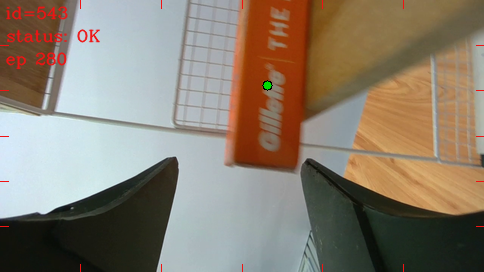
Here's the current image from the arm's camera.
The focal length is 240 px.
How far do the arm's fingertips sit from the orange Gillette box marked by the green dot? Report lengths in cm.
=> 6.8 cm.
